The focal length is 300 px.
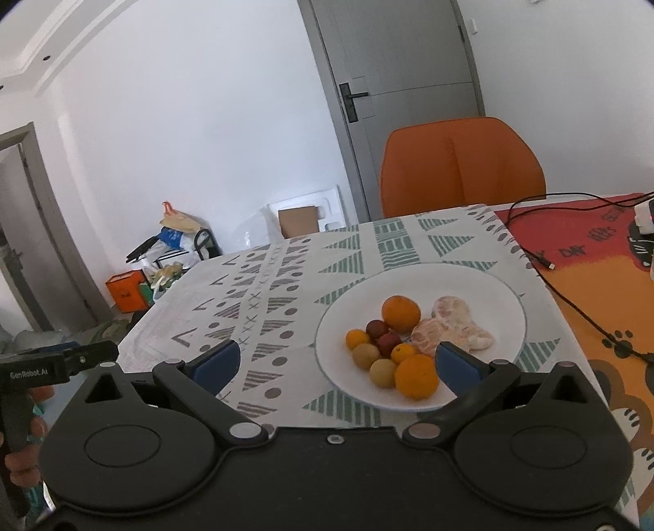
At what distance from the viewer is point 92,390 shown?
59mm

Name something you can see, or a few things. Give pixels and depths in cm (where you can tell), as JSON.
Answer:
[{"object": "orange chair", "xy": [462, 167], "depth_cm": 78.9}, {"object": "white plate", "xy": [482, 286], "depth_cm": 31.2}, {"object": "patterned tablecloth", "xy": [285, 294], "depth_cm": 45.6}, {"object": "black cable", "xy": [572, 302]}, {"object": "grey door", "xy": [401, 73], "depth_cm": 142.9}]

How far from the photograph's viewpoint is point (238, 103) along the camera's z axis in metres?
1.59

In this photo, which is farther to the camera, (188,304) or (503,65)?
(503,65)

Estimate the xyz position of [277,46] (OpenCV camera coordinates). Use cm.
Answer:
(-34.2, -129.5, 139.5)

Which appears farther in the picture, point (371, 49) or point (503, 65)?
point (371, 49)

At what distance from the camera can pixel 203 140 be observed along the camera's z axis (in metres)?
1.71

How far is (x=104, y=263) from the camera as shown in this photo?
224.0 cm

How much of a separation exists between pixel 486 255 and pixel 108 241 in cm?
283.7

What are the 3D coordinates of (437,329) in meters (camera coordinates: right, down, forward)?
(0.098, 0.057, 0.280)

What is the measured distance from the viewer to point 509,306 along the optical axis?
269 mm

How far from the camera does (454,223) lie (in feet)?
1.72

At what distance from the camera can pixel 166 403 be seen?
75 mm

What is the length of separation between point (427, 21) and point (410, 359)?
1.85m

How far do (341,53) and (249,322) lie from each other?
1.62m

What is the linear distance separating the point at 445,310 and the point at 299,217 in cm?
164.0

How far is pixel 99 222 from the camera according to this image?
2.05 m

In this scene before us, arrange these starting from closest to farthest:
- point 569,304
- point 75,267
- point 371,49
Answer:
point 569,304 < point 371,49 < point 75,267
